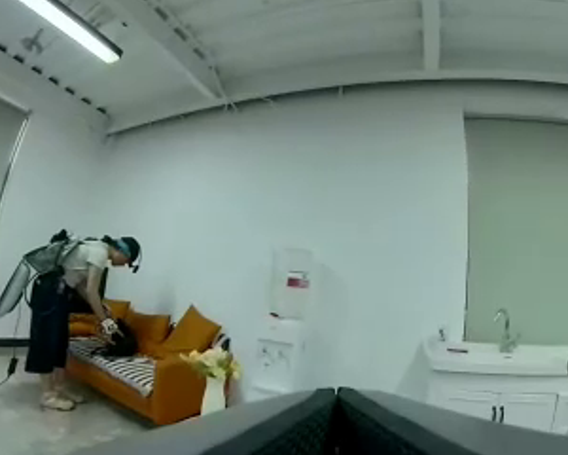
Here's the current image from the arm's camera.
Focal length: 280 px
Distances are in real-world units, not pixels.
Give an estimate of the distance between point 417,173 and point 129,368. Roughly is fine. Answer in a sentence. The direct distance between point 417,173 and point 129,368 works out to 242 cm.
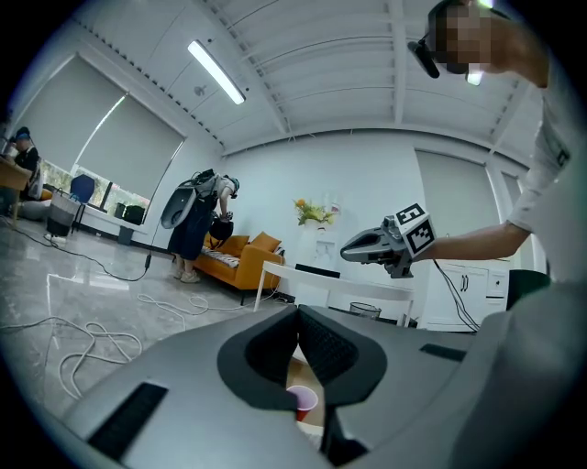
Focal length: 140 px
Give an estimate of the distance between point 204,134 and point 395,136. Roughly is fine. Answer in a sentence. The direct distance between point 204,134 and point 395,136 works out to 400 cm.
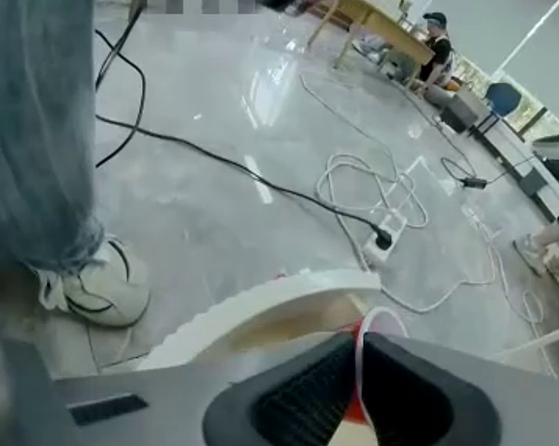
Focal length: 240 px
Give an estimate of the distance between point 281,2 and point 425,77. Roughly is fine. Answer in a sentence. The direct distance between point 281,2 and point 425,77 works out to 299 cm.
